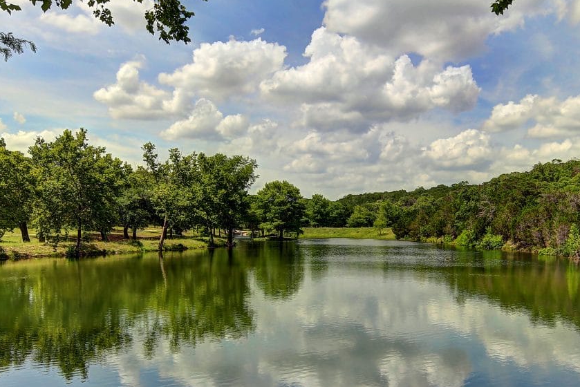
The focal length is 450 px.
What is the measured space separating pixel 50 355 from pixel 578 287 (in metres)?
33.7

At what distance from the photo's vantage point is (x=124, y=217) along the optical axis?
66389mm

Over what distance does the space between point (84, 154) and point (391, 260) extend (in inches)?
1472

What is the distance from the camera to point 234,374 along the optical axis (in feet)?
43.4

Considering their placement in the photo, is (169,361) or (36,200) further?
(36,200)

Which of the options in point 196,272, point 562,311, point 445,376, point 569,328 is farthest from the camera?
point 196,272

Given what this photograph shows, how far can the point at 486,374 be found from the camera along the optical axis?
1296 centimetres

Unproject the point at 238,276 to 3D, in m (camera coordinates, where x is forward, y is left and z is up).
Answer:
(36.50, 4.06, -6.96)

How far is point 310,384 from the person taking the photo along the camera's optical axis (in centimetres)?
1233

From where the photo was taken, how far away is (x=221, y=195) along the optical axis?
68.6 meters

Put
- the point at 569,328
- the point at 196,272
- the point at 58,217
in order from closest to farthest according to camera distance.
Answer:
1. the point at 569,328
2. the point at 196,272
3. the point at 58,217

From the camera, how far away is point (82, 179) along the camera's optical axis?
171 feet

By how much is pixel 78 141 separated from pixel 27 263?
1526 cm

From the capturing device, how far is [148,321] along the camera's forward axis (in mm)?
20309

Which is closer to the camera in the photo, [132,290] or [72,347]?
[72,347]

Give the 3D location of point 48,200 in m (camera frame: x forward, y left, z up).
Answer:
(50.74, 25.47, -1.21)

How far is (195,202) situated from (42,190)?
17.9 m

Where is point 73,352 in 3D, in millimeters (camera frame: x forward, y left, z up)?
(15585, 7361, -5565)

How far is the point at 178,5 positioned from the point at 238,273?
33578mm

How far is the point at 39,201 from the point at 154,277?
23.5m

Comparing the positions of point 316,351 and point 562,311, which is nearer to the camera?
point 316,351

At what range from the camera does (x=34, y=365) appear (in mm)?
14218

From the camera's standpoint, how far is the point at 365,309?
23168mm
